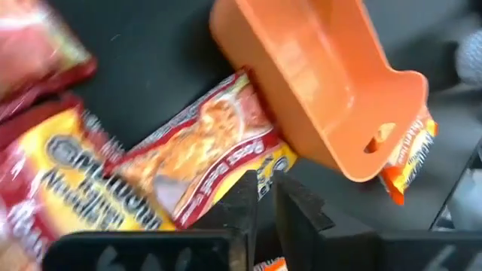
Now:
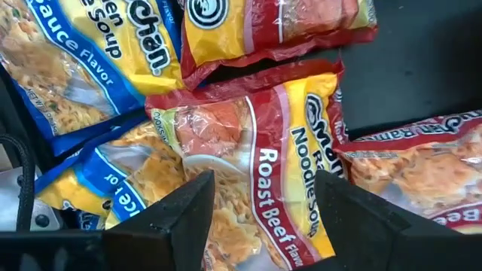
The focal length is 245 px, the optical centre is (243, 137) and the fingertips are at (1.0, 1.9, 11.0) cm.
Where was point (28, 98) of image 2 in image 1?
out of view
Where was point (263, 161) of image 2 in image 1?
[18, 221]
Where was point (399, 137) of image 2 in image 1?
[159, 136]
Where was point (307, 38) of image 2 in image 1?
[28, 88]
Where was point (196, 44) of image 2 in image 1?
out of view
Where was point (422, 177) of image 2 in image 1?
[177, 160]
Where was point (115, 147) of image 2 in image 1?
out of view
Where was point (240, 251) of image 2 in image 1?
out of view
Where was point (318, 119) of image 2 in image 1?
[79, 152]
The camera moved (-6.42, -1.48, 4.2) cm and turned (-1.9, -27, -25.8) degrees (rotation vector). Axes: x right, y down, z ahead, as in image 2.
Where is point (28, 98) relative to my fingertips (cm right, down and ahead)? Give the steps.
Match in image 1: out of view, so can't triangulate
Depth by eye ≈ 15.8 cm
Right of the camera = (x - centre x) × depth / focal length = (28 - 243) × 15.8 / 245 = -13.9 cm
Down from the camera = (y - centre y) × depth / focal length = (98 - 137) × 15.8 / 245 = -2.5 cm
Offset = (right, down, depth) - fingertips = (-13.9, -2.5, 15.8) - (1.0, 1.9, 11.0) = (-14.9, -4.4, 4.8) cm
Is that point where the fingertips would close? no
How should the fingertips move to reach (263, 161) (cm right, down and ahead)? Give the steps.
Match in image 1: (18, 221)
Lens distortion: small
With the camera's turn undone = (18, 221) rotated by (1.9, 27, 25.8) degrees = (165, 135)
Shift in x = 165 - 263 = -98 px
Pixels from centre = 165 - 243 = -78 px
Depth = (focal length × move right - pixels from centre × move ahead) / shift = (245 × (-6.42) - (-78) × 4.2) / (-98) = (-1572.9 - (-327.6)) / (-98) = -1245.3 / (-98) = 12.7 cm
Right of the camera = (x - centre x) × depth / focal length = (263 - 243) × 12.7 / 245 = 1.0 cm
Down from the camera = (y - centre y) × depth / focal length = (161 - 137) × 12.7 / 245 = 1.2 cm
Offset = (right, down, depth) - fingertips = (1.0, 1.2, 12.7) - (1.0, 1.9, 11.0) = (0.0, -0.7, 1.7) cm
Is that point where the fingertips would close? no
